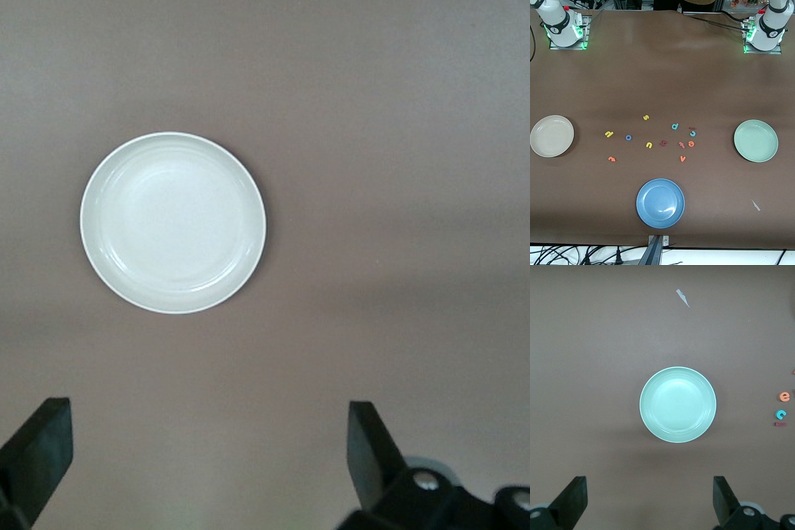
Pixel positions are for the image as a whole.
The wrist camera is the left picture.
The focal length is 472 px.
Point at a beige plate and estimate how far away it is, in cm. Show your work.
Pixel: (172, 223)
Edge pixels: (79, 223), (265, 223)
Span in pixels = 265 - 79 = 186 px
Real span ≈ 19.9 cm
Distance = focal length · real span / span in pixels = 472 · 19.9 / 186 = 50.5 cm
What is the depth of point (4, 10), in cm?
47.3
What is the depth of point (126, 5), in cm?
47.2
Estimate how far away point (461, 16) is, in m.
0.473
